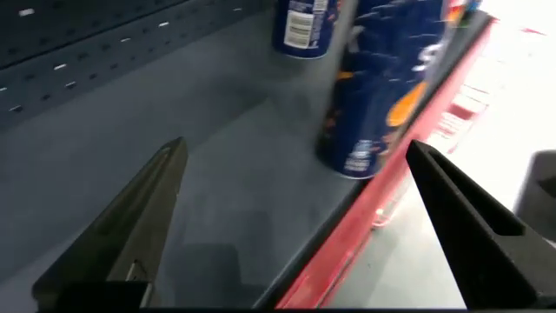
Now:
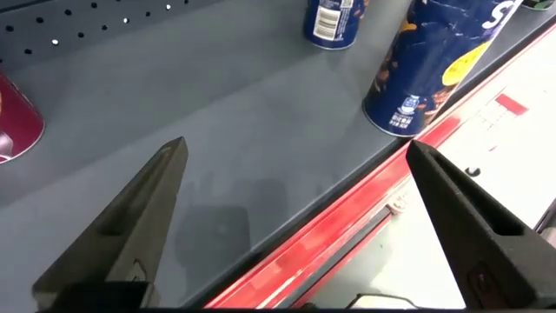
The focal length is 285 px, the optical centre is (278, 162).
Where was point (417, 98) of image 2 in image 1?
[367, 142]
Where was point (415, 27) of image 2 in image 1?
[350, 75]
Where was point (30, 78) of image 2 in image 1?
out of view
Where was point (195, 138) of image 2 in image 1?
hidden
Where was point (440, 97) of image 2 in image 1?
[390, 137]
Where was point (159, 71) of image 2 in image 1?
[93, 147]
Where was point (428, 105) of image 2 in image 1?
[380, 147]
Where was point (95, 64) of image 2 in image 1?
[17, 150]
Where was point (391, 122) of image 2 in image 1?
[346, 167]
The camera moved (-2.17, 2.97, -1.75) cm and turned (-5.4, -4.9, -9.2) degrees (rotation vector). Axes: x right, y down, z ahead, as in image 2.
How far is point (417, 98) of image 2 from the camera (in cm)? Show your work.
Match in image 1: (367, 142)
Lens distortion: small
With the camera's turn undone = (367, 142) rotated by (5.4, 4.9, 9.2) degrees = (400, 131)
Shift in y = 131 - 98 = 33 px
Pixels from centre = 131 - 162 = -31 px
Depth = (focal length * move down - pixels from centre * move ahead) / shift = (285 * 2.97 - (-31) * (-1.75)) / 33 = (846.45 - 54.25) / 33 = 792.2 / 33 = 24.0 cm
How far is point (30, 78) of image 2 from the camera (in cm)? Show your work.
Match in image 1: out of view, so can't triangulate
Estimated depth ≈ 28.3 cm
